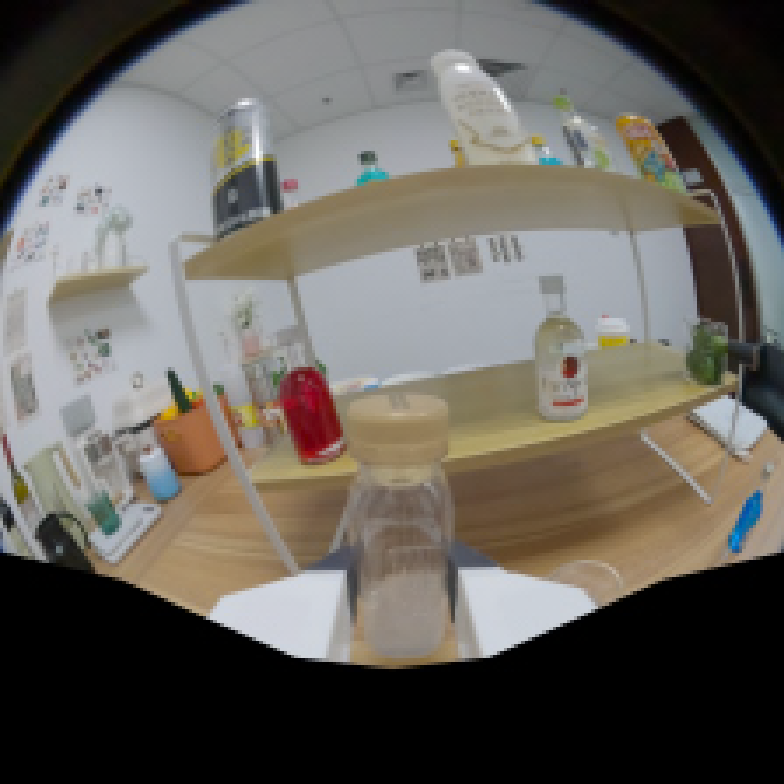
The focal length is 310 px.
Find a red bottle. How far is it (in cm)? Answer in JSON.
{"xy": [306, 397], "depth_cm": 20.3}
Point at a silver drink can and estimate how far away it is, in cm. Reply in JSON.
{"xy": [246, 190], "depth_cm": 15.4}
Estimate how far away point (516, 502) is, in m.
0.344
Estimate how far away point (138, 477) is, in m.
0.642
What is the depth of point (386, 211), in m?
0.172
